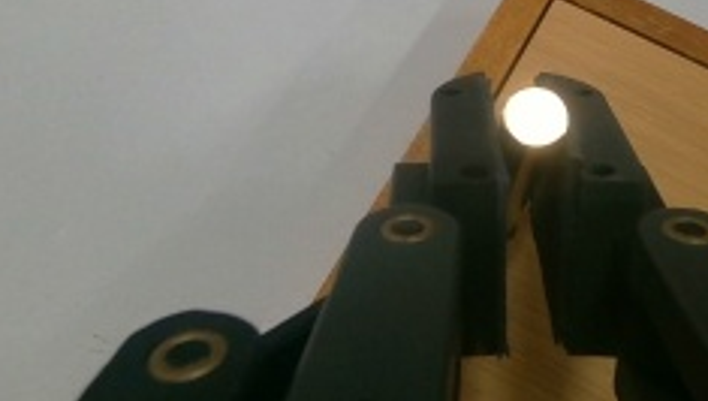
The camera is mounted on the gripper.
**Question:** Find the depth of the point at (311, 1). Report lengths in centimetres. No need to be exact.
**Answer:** Approximately 15 cm.

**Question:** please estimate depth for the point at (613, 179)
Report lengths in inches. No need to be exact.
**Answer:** It's roughly 3 in from the lens.

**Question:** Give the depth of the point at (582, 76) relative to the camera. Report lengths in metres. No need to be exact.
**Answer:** That's 0.11 m.

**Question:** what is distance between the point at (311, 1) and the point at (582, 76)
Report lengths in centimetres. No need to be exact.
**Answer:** 6 cm or so.

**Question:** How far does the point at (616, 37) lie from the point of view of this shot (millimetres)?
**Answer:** The point at (616, 37) sits about 115 mm away.

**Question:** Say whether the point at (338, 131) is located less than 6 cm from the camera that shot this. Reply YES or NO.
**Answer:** NO

